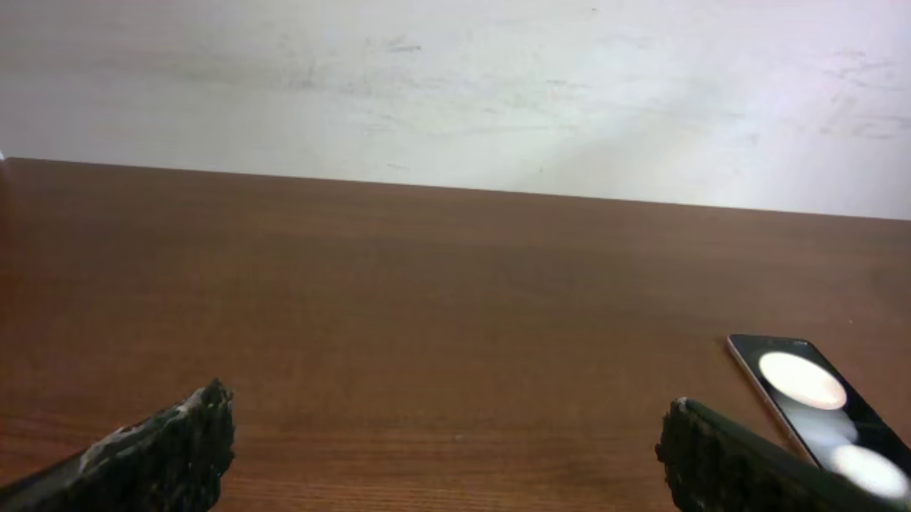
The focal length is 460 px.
With depth held fixed, what translation aligns the gripper with the phone at (849, 441)? (in cm) Digits only. Use signs: + is left and up.
Answer: (-26.0, -17.0)
In the direction the fingers point, how far is the phone at (849, 441) ahead of the jaws? (in cm) Digits only.
Answer: 14.8
